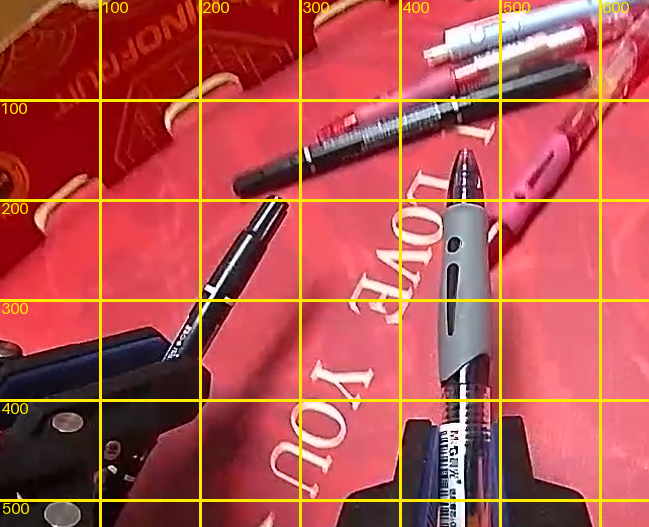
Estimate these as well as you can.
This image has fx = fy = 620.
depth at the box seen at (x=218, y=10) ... 24.6 cm
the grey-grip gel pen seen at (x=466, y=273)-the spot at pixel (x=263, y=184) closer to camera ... the grey-grip gel pen seen at (x=466, y=273)
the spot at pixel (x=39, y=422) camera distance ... 12.3 cm
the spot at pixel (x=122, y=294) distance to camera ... 24.4 cm
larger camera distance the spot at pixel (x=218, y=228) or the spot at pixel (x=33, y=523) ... the spot at pixel (x=218, y=228)
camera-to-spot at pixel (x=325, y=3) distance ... 26.4 cm
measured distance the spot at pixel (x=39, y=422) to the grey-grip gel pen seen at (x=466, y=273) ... 9.9 cm
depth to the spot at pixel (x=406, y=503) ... 9.3 cm
